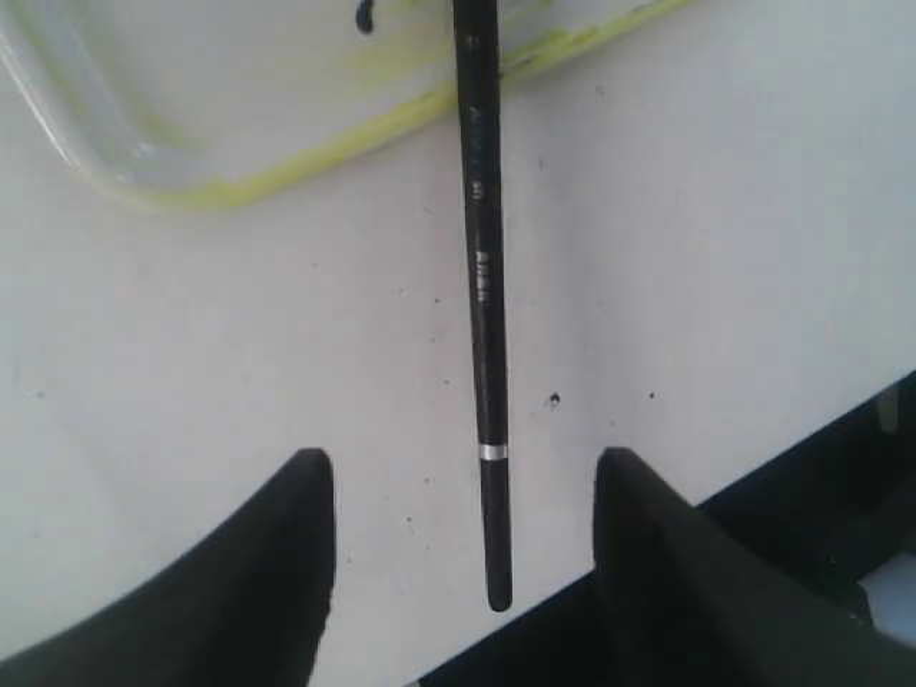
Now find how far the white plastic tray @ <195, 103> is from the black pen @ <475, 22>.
78 mm
